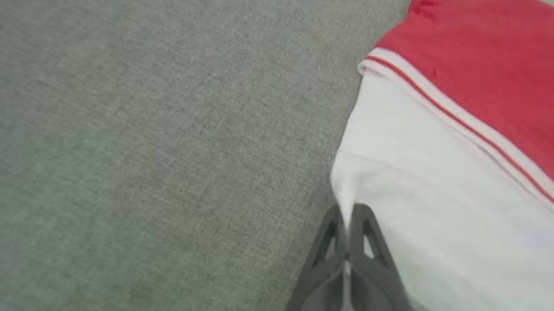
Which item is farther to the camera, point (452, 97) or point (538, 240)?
point (452, 97)

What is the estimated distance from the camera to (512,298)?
110 millimetres

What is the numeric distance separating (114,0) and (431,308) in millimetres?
173

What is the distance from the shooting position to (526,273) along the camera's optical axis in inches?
4.52

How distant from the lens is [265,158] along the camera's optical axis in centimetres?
12.9

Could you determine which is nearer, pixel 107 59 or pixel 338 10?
pixel 107 59

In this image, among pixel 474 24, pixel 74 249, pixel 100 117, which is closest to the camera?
pixel 74 249

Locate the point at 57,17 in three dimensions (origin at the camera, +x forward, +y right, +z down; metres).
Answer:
(0.147, -0.079, -0.050)

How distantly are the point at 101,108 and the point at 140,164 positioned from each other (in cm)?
2.5

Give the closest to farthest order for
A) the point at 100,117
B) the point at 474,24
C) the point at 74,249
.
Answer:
the point at 74,249 < the point at 100,117 < the point at 474,24

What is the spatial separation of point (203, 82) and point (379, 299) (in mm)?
107

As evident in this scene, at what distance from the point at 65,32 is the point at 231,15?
0.206 feet

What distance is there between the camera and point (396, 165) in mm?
134

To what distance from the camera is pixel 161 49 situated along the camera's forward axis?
0.15 meters

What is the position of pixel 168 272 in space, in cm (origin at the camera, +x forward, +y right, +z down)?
(10.5, -3.2, 3.5)

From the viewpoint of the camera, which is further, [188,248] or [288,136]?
[288,136]

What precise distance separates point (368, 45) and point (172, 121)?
0.10 meters

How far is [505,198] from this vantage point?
0.13m

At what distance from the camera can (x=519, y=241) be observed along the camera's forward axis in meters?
0.12

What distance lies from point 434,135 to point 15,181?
0.15 m

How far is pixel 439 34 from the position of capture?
0.582 feet

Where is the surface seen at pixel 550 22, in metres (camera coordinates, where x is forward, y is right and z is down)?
(0.180, 0.156, -0.079)

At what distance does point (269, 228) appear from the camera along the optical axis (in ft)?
0.38
